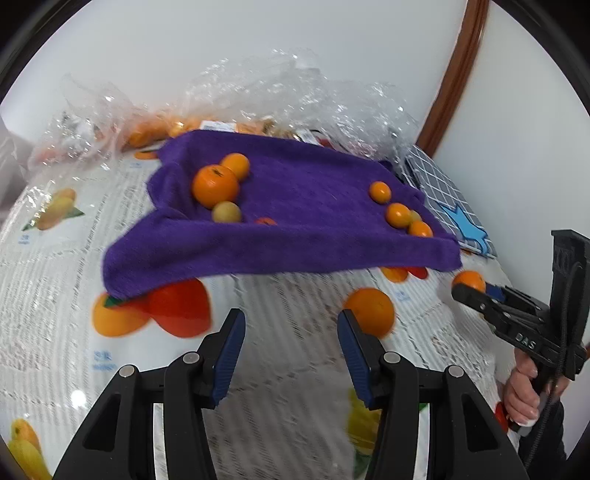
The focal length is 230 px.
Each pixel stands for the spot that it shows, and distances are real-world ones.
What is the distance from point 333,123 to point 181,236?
1.259 ft

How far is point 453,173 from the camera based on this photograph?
0.559 metres

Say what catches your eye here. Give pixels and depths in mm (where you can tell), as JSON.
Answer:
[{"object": "purple towel", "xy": [295, 229], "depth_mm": 159}, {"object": "worktop", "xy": [66, 332]}, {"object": "pale yellowish fruit", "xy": [226, 213], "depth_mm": 174}, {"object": "loose orange", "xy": [368, 312], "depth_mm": 140}]

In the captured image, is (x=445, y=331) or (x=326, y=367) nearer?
(x=326, y=367)

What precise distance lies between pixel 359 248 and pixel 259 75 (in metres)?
0.363

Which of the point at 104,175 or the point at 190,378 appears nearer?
the point at 190,378

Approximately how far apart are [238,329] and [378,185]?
0.292m

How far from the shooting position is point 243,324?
109 mm

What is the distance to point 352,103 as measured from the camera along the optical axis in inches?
14.10

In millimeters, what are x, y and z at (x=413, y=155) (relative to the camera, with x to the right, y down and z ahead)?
(280, -230, 435)

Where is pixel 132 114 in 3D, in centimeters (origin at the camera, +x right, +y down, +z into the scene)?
(-23.3, -20.5, 22.2)

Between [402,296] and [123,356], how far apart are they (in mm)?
231

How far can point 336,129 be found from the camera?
1.268 ft

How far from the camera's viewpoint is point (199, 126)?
0.969 feet

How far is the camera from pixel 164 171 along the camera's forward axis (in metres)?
0.171

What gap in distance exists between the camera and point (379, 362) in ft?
0.239

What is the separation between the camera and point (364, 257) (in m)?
0.197

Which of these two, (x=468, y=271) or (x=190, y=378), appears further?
(x=468, y=271)
